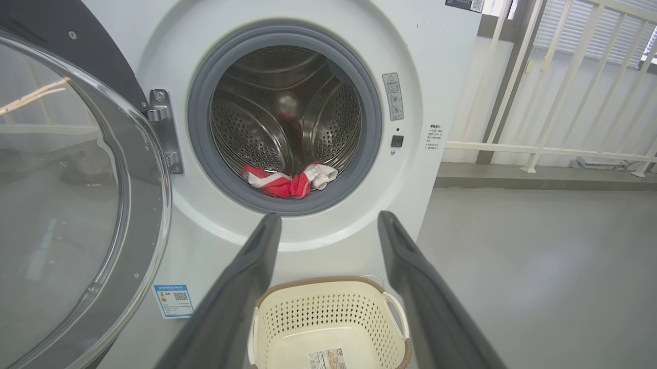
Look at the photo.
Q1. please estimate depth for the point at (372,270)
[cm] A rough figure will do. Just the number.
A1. 62

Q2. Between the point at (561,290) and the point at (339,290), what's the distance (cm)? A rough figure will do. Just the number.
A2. 80

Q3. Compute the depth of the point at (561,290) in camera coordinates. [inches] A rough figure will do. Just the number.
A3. 32

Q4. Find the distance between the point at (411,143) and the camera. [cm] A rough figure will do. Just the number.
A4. 48

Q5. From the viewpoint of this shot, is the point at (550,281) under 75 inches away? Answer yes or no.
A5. yes

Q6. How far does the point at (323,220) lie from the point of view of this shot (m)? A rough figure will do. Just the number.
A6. 0.54

